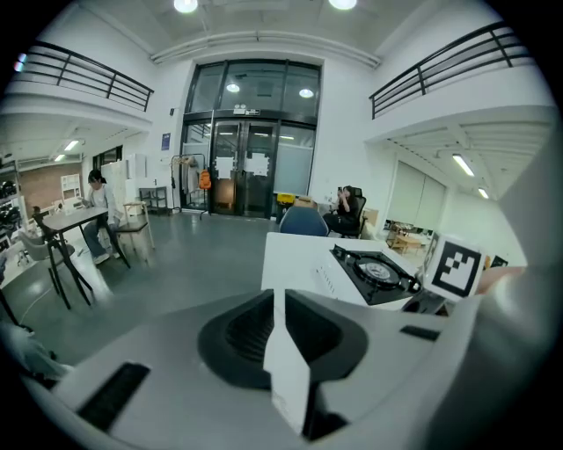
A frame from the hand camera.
If I'm looking through this camera, how far away is pixel 167,222?
approx. 243 centimeters
If I'm looking through this camera, how far away is pixel 376,175?
approx. 285 centimeters
If I'm looking through this camera, how far away is pixel 237,219?
approx. 324 centimeters
If I'm looking through this camera, how far away is pixel 223,199?
approx. 327 centimeters
